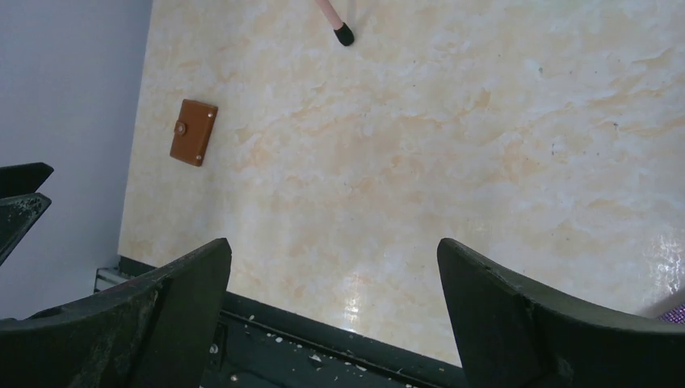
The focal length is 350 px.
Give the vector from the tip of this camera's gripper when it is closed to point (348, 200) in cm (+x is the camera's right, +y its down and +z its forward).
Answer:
(1.1, -1.6, 28.8)

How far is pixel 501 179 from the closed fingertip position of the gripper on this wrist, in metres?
0.260

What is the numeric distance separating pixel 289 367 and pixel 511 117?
40.2 centimetres

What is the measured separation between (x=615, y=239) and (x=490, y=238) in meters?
0.101

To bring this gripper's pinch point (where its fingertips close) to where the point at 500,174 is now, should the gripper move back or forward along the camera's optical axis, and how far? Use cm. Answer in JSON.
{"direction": "forward", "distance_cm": 20.1}

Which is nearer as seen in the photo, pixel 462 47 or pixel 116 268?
pixel 462 47

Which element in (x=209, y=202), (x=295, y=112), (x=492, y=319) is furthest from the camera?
(x=209, y=202)

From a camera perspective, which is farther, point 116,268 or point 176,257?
point 116,268

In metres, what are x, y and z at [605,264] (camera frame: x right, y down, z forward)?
(0.227, 0.059, 0.299)

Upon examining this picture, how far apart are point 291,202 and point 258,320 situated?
0.178 metres

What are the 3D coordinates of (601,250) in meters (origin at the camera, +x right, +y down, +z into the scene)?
(0.226, 0.047, 0.301)

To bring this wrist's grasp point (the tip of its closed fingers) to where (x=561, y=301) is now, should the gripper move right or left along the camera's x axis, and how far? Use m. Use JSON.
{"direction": "right", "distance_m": 0.056}

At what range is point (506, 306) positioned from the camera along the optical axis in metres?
0.088

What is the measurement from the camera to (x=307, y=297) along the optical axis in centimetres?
45.5

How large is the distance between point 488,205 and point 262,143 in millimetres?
327

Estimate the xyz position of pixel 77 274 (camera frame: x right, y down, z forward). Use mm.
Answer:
(-537, 157, 697)

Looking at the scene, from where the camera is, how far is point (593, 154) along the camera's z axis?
0.311 metres

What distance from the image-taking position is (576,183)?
0.316 meters

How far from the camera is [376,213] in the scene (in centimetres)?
41.6

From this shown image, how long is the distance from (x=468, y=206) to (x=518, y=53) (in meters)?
0.163

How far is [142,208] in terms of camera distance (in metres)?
0.667

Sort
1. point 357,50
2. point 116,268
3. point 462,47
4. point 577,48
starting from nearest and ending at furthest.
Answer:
1. point 577,48
2. point 462,47
3. point 357,50
4. point 116,268

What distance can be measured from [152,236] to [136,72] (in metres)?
0.380

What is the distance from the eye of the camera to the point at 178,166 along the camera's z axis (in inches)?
24.48

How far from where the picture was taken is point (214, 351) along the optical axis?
51.4 cm

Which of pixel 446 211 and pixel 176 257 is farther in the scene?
pixel 176 257

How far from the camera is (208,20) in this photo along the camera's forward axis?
61.8 cm
